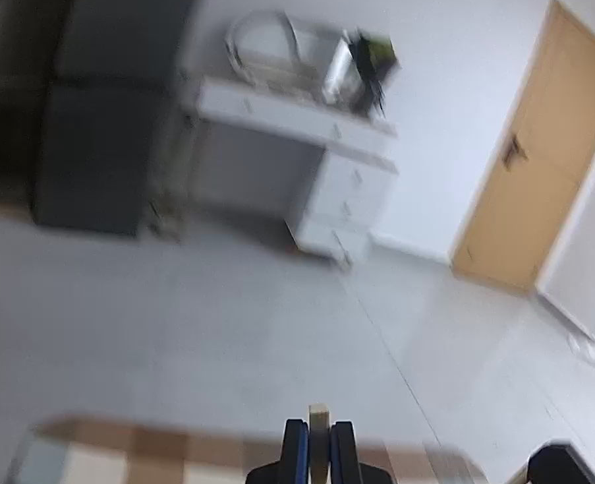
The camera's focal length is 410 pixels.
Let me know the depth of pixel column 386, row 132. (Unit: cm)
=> 174.7 centimetres
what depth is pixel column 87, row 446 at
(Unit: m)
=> 0.351 metres
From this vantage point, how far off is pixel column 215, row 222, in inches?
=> 82.9 inches
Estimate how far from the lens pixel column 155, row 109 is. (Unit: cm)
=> 145.4 centimetres
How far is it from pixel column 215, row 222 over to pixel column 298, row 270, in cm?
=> 55.4 centimetres
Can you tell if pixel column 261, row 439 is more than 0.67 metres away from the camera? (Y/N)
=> N
